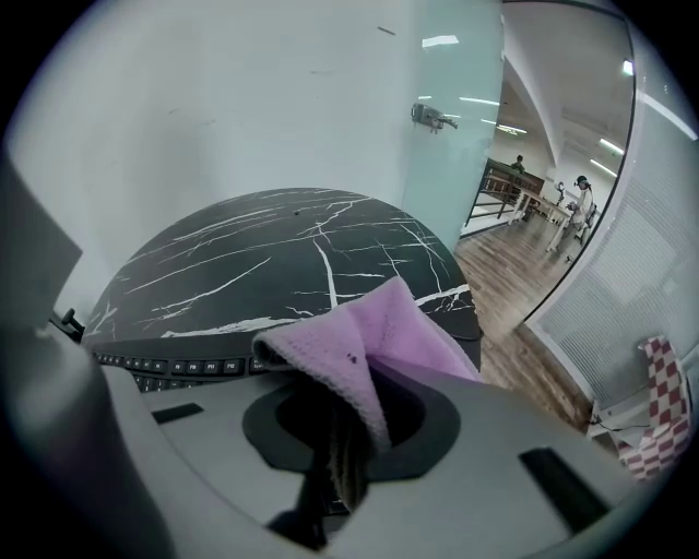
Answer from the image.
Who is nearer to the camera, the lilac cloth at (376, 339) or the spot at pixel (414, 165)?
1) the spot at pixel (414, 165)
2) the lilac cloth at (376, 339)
2
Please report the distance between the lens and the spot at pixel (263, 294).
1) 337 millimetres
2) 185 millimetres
2
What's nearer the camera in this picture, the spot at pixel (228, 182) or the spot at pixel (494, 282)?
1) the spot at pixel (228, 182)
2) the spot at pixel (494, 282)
1
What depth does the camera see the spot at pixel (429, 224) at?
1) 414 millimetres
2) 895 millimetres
2
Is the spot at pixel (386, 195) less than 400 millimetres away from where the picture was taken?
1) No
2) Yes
1
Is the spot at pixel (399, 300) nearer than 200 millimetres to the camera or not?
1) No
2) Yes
2
